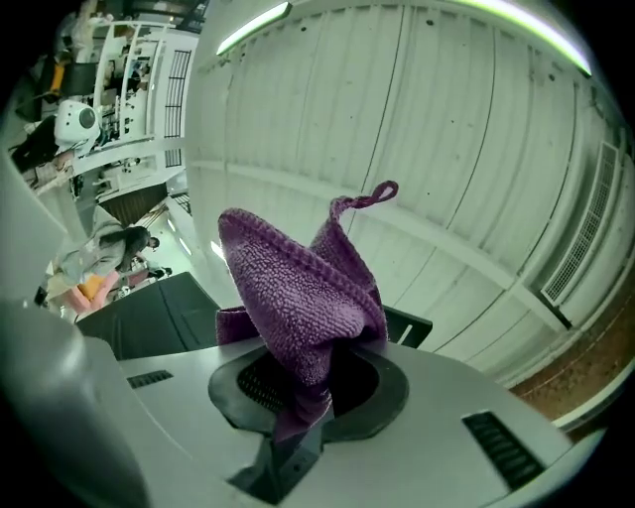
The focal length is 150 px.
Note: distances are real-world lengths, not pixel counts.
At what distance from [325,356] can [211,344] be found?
1.044 ft

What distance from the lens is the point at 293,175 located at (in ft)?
4.379

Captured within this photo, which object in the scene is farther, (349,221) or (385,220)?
(349,221)

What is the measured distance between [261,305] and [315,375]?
5.0 centimetres

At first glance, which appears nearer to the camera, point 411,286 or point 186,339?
point 186,339

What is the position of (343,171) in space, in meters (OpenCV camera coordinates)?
(0.247, -0.716, 1.157)

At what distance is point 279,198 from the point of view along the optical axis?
64.87 inches

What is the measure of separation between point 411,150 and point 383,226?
0.623 m

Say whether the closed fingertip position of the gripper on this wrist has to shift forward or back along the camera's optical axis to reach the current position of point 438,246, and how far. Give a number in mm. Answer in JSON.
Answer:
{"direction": "forward", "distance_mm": 727}

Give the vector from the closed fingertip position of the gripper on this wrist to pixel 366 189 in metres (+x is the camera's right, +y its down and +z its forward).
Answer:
(0.427, -0.593, 1.011)

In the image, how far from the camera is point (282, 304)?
0.067 m

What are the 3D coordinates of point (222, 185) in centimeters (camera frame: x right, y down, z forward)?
(-152.5, -117.7, 213.3)

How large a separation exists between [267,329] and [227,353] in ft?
0.083

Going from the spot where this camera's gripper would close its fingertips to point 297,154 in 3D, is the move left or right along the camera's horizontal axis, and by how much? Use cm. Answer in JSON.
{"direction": "left", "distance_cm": 16.4}

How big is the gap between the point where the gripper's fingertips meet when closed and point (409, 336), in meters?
0.208

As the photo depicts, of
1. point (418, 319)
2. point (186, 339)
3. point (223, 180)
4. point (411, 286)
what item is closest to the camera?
point (418, 319)

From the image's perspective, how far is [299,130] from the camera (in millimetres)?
1183

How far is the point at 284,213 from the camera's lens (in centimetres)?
169.4

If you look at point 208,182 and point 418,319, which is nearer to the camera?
point 418,319

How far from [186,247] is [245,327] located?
5864 mm

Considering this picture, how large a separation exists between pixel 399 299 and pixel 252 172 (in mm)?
2043

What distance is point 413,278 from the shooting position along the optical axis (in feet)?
3.878

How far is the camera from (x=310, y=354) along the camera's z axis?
6.8 cm

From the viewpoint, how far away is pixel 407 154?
855 millimetres

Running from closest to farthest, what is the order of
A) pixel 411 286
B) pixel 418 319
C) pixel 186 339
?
pixel 418 319, pixel 186 339, pixel 411 286

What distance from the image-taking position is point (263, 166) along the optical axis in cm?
157.4

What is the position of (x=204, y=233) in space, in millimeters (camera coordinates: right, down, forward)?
(-2766, -559, 3278)
